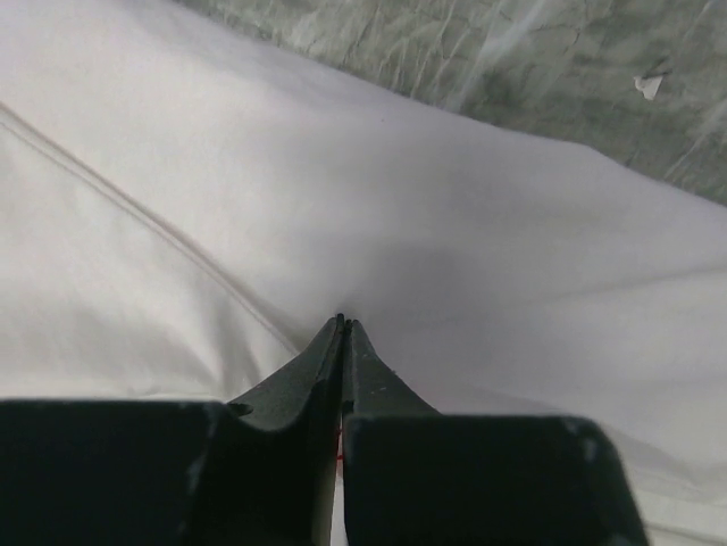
**Question:** How far does the spot at pixel <214, 184> lie from the point of view of this shot in m?
**Answer:** About 0.14 m.

**Question:** Depth estimate for the spot at pixel <670, 104>, please. Give it in m.
**Answer:** About 0.14 m.

**Question:** Does the gap between the lens and the spot at pixel <185, 391> exceed 0.083 m?
**Answer:** Yes.

**Question:** Depth to the spot at pixel <306, 290>, please. Give it in m.
**Answer:** About 0.15 m.

**Question:** From where the camera stands, is the spot at pixel <123, 320> or the spot at pixel <708, 487> closer?
**Answer:** The spot at pixel <123, 320>.

**Question:** Report the depth value at the spot at pixel <707, 275>. Give it in m.
**Answer:** About 0.15 m.

